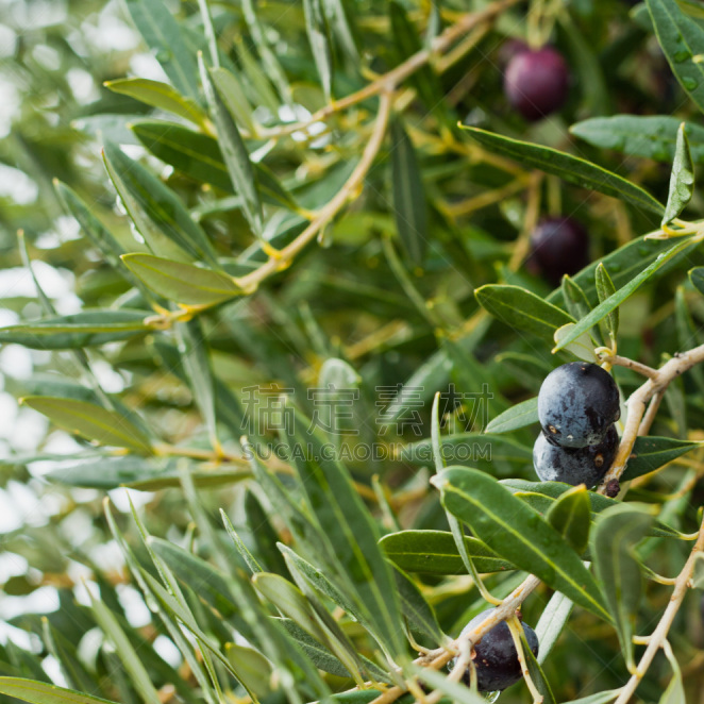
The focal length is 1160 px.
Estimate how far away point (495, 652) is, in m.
0.223
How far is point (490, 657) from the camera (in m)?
0.223
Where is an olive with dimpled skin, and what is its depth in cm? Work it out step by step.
Location: (577, 404)
Edge pixels: (560, 445), (594, 364)
Size in pixels = sqrt((594 - 560)^2 + (445 - 364)^2) = 88 px
True size ≈ 1.7 cm
Distance = focal length * true size / size in pixels = 1160 * 1.7 / 88 = 22.4 cm
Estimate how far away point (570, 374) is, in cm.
22.4
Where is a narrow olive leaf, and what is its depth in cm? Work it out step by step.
Location: (569, 169)
Edge pixels: (463, 127), (663, 207)
Size in pixels = sqrt((663 - 463)^2 + (207 - 127)^2) = 215 px
True size ≈ 4.5 cm
Distance = focal length * true size / size in pixels = 1160 * 4.5 / 215 = 24.3 cm
